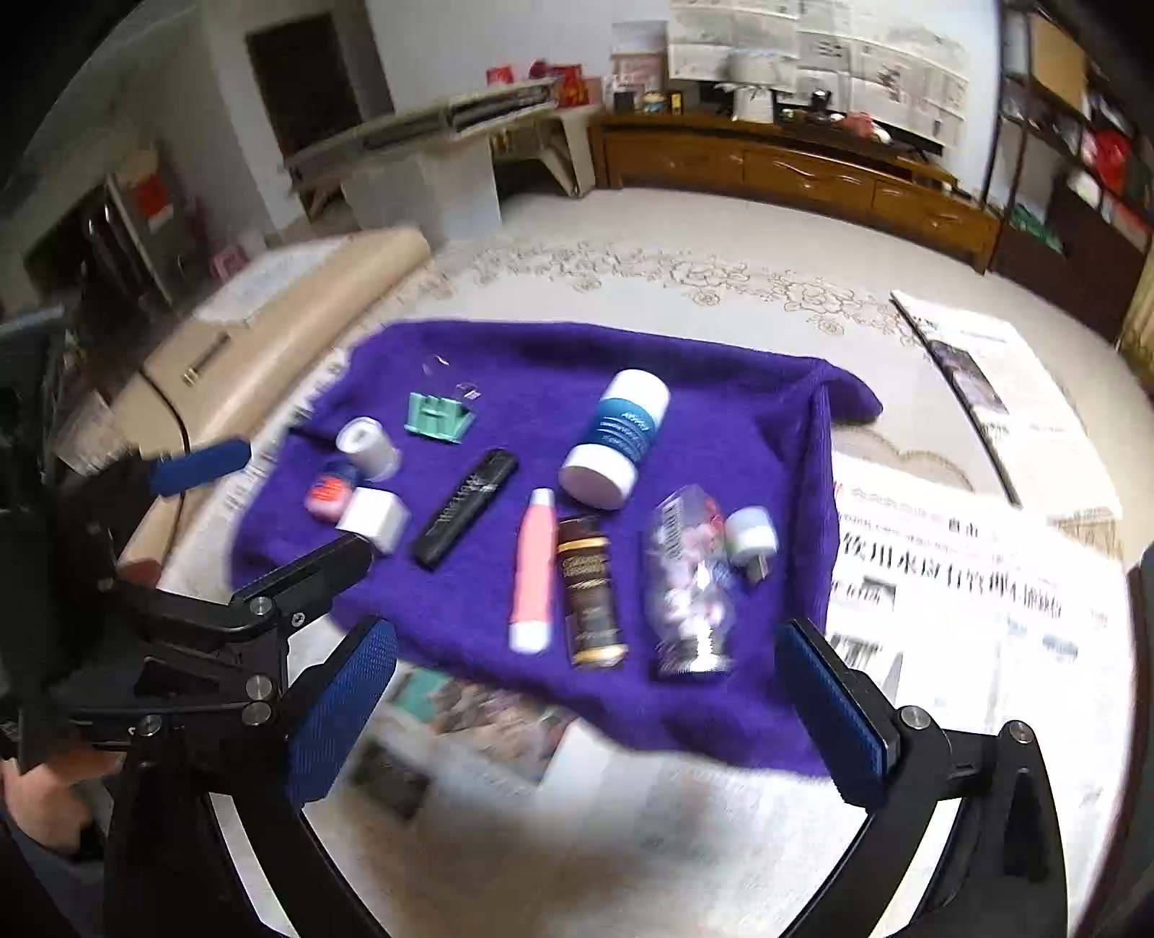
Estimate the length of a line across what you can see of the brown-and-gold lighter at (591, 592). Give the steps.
True span ≈ 2.2 cm
Edges: (564, 597), (612, 589)
Span in the image = sqrt((612 - 564)^2 + (597 - 589)^2) = 49 px
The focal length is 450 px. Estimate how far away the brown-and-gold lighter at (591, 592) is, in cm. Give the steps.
Distance = focal length * true span / span in the image = 450 * 2.2 / 49 = 20.2 cm
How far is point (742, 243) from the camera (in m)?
1.281
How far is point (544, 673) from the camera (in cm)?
16.1
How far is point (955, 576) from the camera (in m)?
0.187
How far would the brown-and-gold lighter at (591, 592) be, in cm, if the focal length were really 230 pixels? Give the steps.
Distance = focal length * true span / span in the image = 230 * 2.2 / 49 = 10.3 cm
